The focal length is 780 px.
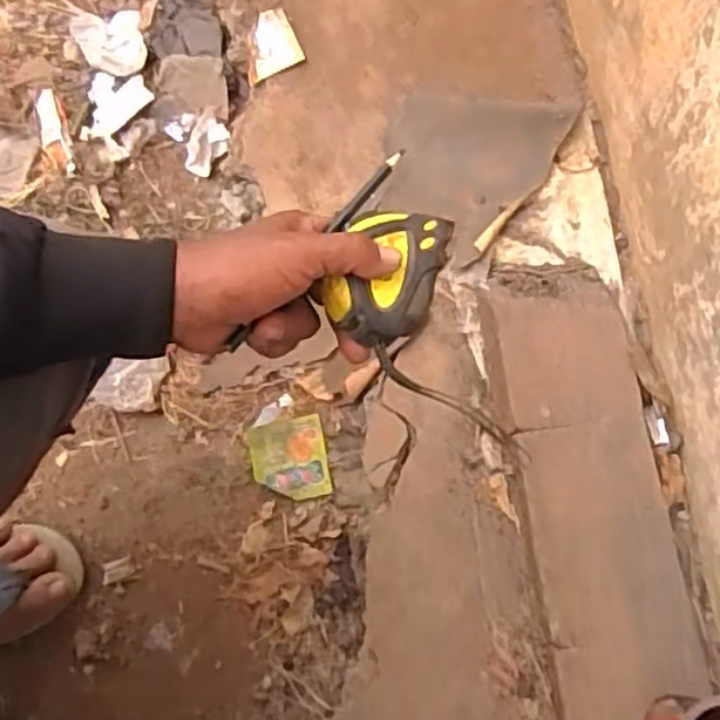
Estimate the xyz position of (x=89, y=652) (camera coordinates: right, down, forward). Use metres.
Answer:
(-0.254, 0.270, 0.756)

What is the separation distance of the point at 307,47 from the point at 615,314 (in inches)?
18.05

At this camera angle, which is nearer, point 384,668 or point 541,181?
point 384,668

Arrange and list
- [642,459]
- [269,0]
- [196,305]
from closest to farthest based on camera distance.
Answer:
[196,305] → [642,459] → [269,0]

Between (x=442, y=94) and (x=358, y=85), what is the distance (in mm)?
103

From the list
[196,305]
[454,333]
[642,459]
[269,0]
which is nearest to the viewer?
[196,305]

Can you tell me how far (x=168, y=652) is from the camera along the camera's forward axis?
2.509ft

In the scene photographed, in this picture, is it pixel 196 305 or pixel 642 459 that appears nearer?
pixel 196 305

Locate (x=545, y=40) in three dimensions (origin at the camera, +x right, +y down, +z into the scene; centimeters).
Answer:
(20.6, -35.7, 83.8)

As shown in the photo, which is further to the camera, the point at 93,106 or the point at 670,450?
the point at 93,106

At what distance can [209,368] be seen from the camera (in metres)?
0.81

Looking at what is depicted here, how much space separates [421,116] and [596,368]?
1.092 ft

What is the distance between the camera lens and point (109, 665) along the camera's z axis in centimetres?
76.3

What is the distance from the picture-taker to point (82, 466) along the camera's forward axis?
0.81 meters

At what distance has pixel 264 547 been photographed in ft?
2.56

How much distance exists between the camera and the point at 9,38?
97.2cm

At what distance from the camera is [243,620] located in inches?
30.17

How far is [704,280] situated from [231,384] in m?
0.46

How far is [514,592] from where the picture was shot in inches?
27.83

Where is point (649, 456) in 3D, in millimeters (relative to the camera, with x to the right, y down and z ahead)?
(249, 80, 688)

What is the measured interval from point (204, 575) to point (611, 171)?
0.57m

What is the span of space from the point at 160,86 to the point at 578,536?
69.9 cm

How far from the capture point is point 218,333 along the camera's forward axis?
0.43m
